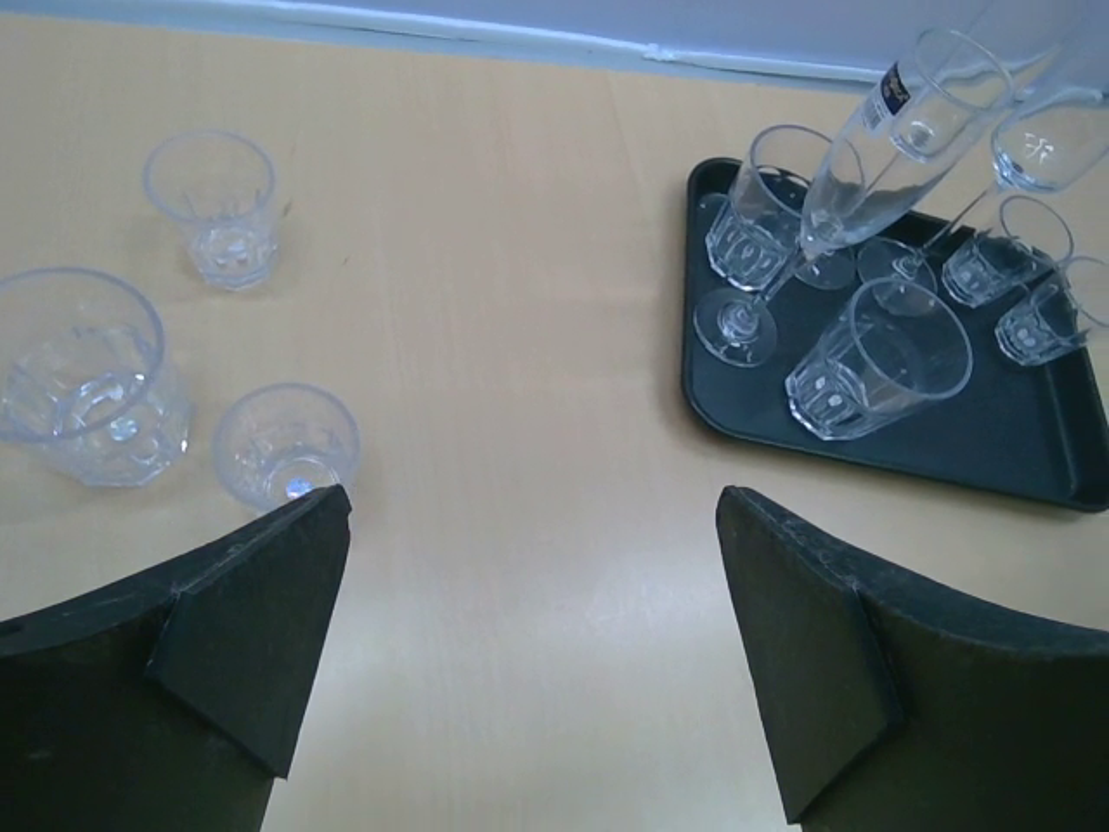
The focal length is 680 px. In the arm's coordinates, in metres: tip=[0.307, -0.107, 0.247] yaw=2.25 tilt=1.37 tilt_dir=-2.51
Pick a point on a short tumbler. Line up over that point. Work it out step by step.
Short tumbler: at (94, 397)
Spot straight below the gripper: (445, 657)
Error right in the picture ≈ -0.197 m
Error up in the picture ≈ 0.124 m
Picture right, in the arm's axes = (cos(yaw), sin(yaw)) = (cos(2.25), sin(2.25)) = (-0.628, 0.778)
Picture up, in the arm's axes = (-sin(yaw), cos(yaw)) = (-0.778, -0.628)
Move = error right × picture right + error up × picture up = -0.197 × (-0.628, 0.778) + 0.124 × (-0.778, -0.628) = (0.027, -0.231) m
New position = tip + move = (0.307, -0.107) + (0.027, -0.231) = (0.334, -0.338) m
Distance to move = √(0.027² + (-0.231)²) = 0.233 m
Already lined up (within 0.02 m)? 0.233 ≥ 0.02, so no
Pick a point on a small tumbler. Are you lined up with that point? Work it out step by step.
Small tumbler: at (210, 177)
Spot straight below the gripper: (445, 657)
Error right in the picture ≈ -0.160 m
Error up in the picture ≈ 0.257 m
Picture right, in the arm's axes = (cos(yaw), sin(yaw)) = (cos(2.25), sin(2.25)) = (-0.628, 0.778)
Picture up, in the arm's axes = (-sin(yaw), cos(yaw)) = (-0.778, -0.628)
Move = error right × picture right + error up × picture up = -0.160 × (-0.628, 0.778) + 0.257 × (-0.778, -0.628) = (-0.099, -0.286) m
New position = tip + move = (0.307, -0.107) + (-0.099, -0.286) = (0.208, -0.393) m
Distance to move = √((-0.099)² + (-0.286)²) = 0.303 m
Lined up (within 0.02 m)? 0.303 ≥ 0.02, so no
